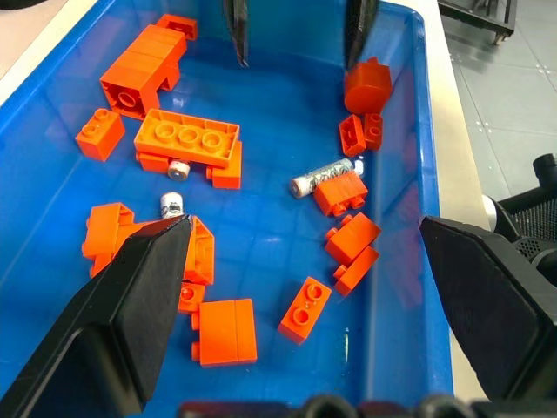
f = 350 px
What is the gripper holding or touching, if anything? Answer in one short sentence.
The gripper isn't holding anything.

Would you say the spot at (37, 317) lies more than 10 in from where the camera is? Reply YES or NO.
NO

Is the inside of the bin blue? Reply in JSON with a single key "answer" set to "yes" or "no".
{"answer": "yes"}

Distance from camera: which is greater, the spot at (211, 263) or the battery near (325, 178)?
the battery near (325, 178)

What's the distance to the spot at (135, 322) from the camera position?
2.5 in

I want to know how far the spot at (83, 246) is from the camera.
7.0 in

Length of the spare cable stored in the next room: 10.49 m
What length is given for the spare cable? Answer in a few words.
10.49 m

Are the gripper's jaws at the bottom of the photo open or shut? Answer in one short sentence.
The gripper's jaws are open.

